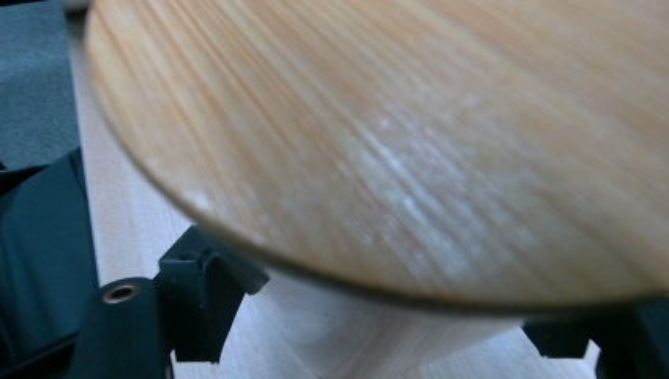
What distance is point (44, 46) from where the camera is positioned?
4.262 ft

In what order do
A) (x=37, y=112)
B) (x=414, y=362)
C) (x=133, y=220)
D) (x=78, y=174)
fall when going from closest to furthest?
(x=414, y=362)
(x=133, y=220)
(x=78, y=174)
(x=37, y=112)

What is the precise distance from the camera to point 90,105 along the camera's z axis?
0.238 meters

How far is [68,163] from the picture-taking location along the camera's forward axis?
0.886 ft

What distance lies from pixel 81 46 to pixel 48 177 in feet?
0.349

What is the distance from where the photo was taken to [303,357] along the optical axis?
0.147m

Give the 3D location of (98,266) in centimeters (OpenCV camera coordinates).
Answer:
(-12.3, 4.0, 17.8)

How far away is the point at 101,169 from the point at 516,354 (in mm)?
250

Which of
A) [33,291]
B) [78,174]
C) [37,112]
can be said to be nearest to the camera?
[33,291]

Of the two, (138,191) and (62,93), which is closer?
(138,191)

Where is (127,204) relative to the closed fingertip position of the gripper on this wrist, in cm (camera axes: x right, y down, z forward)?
(-12.9, 0.2, 8.5)

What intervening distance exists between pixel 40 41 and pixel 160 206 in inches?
64.11

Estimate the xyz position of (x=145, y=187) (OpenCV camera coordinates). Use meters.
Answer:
(-0.111, -0.001, 0.202)

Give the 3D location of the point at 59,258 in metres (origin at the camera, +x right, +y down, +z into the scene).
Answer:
(-0.185, 0.046, 0.229)

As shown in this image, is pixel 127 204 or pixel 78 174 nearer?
pixel 127 204

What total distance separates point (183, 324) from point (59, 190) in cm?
25.6

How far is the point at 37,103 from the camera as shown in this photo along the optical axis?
3.733ft

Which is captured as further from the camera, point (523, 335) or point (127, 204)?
point (127, 204)

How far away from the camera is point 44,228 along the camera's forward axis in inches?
9.41

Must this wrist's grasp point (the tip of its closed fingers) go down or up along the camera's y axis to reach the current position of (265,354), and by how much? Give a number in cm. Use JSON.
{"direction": "down", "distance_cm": 6.9}

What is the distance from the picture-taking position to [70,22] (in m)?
0.286

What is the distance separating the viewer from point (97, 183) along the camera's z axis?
0.205 metres

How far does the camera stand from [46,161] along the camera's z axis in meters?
1.018

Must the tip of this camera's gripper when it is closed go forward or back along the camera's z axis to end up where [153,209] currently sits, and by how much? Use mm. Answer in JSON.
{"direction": "forward", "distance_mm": 84}

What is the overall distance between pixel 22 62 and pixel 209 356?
5.574ft

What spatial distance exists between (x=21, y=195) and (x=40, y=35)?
1546 millimetres

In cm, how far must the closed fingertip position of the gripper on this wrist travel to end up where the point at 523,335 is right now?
11.4
